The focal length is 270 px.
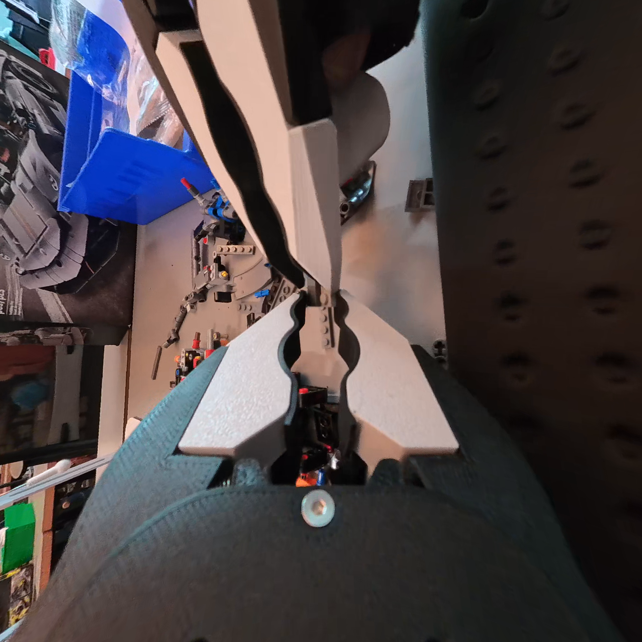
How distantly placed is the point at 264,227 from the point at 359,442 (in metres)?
0.096

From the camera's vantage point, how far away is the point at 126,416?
1.442ft

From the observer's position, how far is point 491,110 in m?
0.109

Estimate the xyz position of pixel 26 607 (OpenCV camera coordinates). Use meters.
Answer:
(-1.336, 1.301, 1.224)

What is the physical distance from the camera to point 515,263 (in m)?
0.101

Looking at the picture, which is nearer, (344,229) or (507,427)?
(507,427)

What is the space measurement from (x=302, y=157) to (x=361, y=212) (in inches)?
4.05

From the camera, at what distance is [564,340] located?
9.0 cm

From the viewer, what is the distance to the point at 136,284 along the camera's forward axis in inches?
17.76

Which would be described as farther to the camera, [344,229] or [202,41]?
[344,229]

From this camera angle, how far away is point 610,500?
0.266ft

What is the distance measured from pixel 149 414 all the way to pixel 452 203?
5.33 inches

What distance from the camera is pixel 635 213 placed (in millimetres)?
82

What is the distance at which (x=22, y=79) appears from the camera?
376 millimetres

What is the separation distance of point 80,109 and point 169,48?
463 millimetres

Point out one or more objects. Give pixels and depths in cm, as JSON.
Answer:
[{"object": "blue bin", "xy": [132, 180], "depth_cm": 27.8}]

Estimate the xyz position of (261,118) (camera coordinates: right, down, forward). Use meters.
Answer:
(-0.017, -0.057, 0.075)
